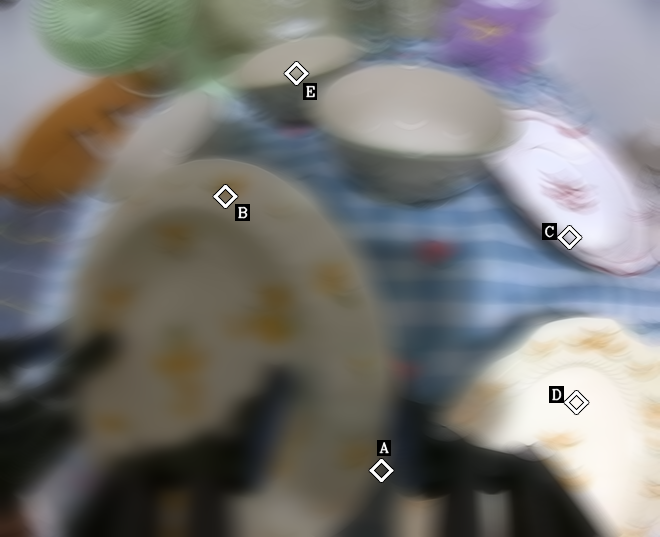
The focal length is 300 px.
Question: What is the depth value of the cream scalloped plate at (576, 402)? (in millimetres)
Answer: about 116 millimeters

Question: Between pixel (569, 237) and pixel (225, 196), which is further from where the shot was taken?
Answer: pixel (569, 237)

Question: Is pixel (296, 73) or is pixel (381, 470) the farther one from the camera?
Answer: pixel (296, 73)

